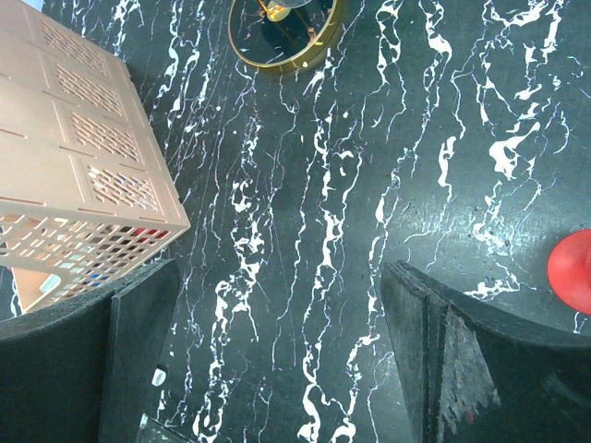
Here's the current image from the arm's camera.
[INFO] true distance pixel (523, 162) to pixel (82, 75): 54.2 cm
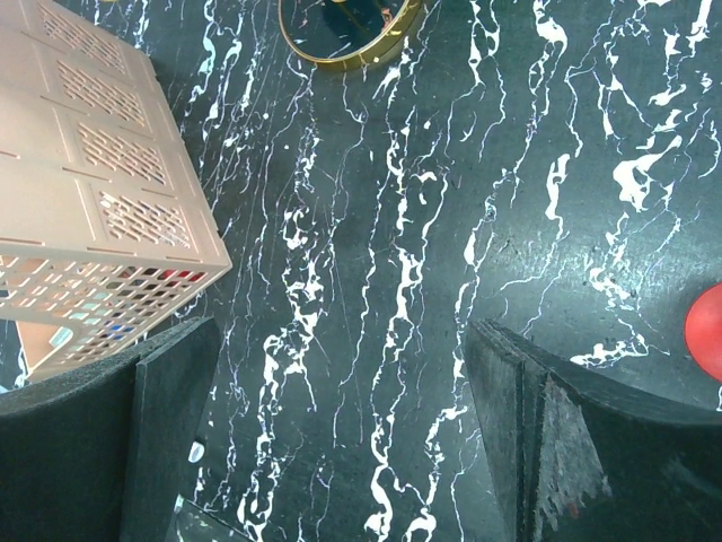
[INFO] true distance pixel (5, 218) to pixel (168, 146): 23.7 cm
